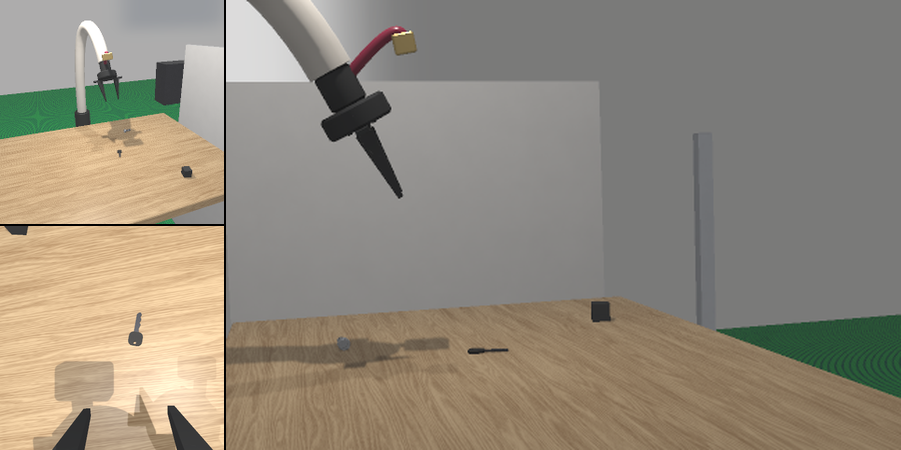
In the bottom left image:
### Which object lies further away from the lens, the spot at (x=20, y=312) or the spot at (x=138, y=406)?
The spot at (x=20, y=312)

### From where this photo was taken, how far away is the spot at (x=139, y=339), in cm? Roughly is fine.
About 36cm

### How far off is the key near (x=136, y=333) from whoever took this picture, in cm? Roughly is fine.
About 36cm

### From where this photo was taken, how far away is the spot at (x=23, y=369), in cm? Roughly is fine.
About 38cm

